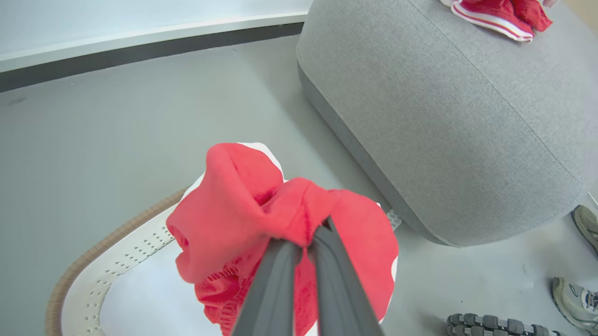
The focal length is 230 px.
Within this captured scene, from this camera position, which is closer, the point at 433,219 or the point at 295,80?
the point at 433,219

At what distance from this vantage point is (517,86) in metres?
0.294

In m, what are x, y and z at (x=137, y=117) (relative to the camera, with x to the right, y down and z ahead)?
(-0.331, -0.125, 0.455)

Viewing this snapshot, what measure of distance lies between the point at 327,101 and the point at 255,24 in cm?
32.6

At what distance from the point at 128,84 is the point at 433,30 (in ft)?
1.925

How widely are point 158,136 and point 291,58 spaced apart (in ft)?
1.451

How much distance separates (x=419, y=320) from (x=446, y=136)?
15.31 inches

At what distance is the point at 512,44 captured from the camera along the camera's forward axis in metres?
0.313

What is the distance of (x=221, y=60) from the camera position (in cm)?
59.0

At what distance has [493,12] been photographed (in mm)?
295

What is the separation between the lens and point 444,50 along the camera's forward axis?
0.315m

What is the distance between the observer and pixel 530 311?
0.566 m

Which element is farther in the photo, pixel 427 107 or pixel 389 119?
pixel 389 119

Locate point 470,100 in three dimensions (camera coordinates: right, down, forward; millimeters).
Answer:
(240, -109, 310)

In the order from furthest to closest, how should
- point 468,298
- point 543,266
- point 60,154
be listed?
point 543,266
point 468,298
point 60,154

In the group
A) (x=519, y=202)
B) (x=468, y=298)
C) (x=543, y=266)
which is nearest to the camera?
(x=519, y=202)

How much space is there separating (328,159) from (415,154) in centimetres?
21.9

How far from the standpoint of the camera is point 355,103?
1.437 ft

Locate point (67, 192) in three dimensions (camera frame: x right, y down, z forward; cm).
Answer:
(-38.7, 2.4, 36.2)

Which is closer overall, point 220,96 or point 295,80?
point 220,96

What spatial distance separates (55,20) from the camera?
0.356 m

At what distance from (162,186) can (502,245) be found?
34.60 inches

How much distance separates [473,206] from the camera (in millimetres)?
352
